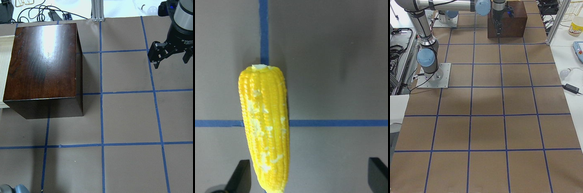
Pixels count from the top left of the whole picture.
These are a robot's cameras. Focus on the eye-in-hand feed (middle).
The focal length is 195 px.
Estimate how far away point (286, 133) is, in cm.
23.6
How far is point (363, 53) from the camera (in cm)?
25.2
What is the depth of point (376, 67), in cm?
25.9
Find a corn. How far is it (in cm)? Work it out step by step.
Pixel: (265, 134)
Edge pixels: (245, 130), (289, 127)
Apparent span = sqrt((289 - 245)^2 + (130 - 127)^2) = 44 px
Physical span: about 5.2 cm
Depth = focal length * physical span / apparent span = 195 * 5.2 / 44 = 23.0 cm
